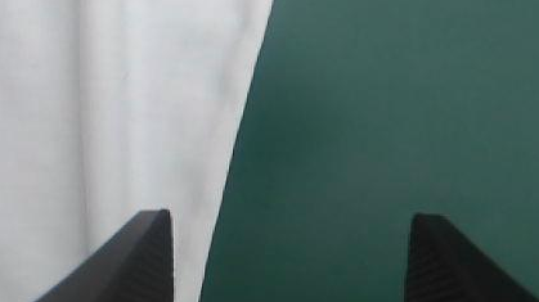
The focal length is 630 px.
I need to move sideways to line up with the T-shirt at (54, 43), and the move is 9 centimeters to the left.
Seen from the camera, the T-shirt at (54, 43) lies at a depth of 24 centimeters.
